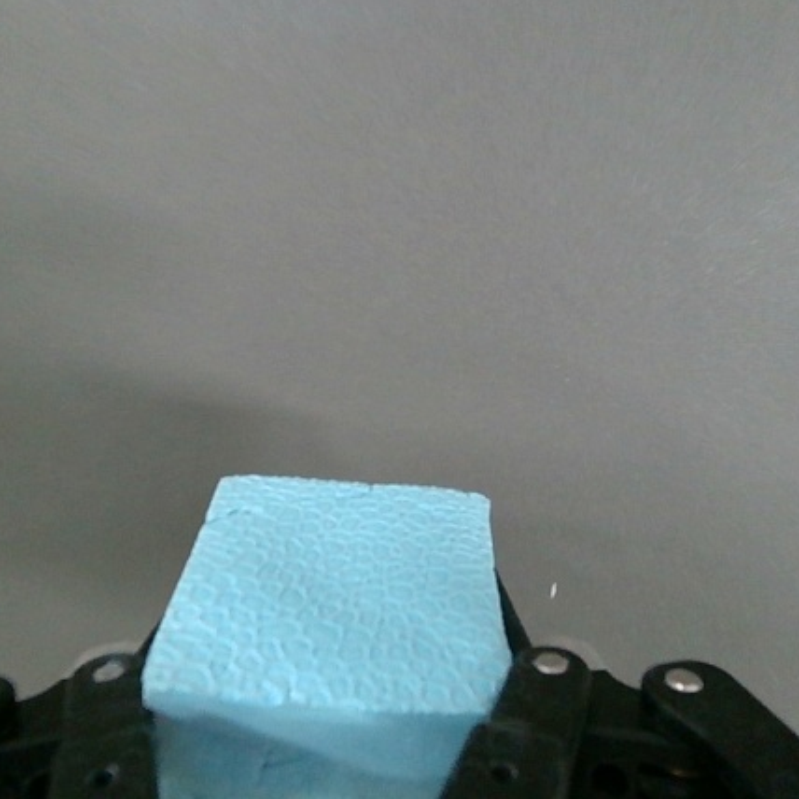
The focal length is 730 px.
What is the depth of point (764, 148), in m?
0.243
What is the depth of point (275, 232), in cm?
24.7
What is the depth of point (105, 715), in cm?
10.2
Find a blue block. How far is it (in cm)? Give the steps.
Location: (333, 596)
Edges: (186, 564), (509, 658)
Span in pixels = sqrt((509 - 186)^2 + (658 - 564)^2) = 336 px
Real span ≈ 5.8 cm
Depth = focal length * real span / span in pixels = 730 * 5.8 / 336 = 12.6 cm
